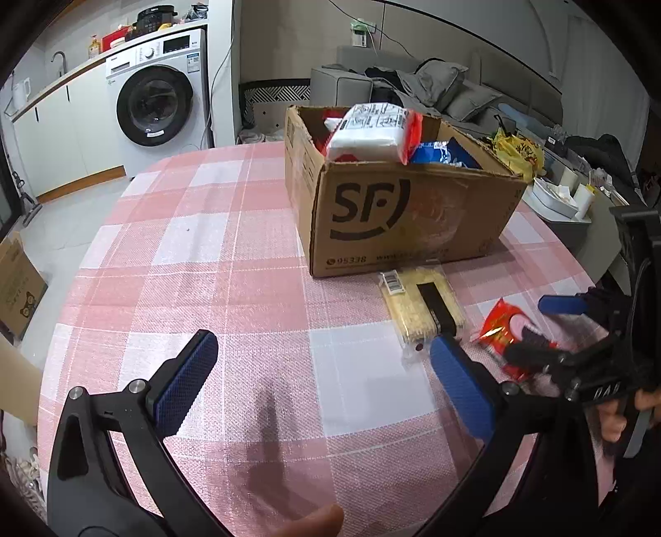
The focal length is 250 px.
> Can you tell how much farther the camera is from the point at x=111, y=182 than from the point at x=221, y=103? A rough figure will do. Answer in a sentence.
Along the optical axis, the point at x=111, y=182 is offset behind the point at x=221, y=103 by 0.23 metres.
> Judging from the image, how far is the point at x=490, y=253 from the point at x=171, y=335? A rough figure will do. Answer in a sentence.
From the point at x=490, y=253 to the point at x=171, y=335 it is 0.42 metres.
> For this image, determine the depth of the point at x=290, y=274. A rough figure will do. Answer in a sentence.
Measured from the camera, the point at x=290, y=274 is 0.28 metres away.
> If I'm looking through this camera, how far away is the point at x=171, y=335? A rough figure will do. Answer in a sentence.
In this image, the depth of the point at x=171, y=335 is roughly 0.21 metres.
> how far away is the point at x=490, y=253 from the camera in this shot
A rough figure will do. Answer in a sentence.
Along the camera's viewing axis, the point at x=490, y=253 is 0.32 metres out.
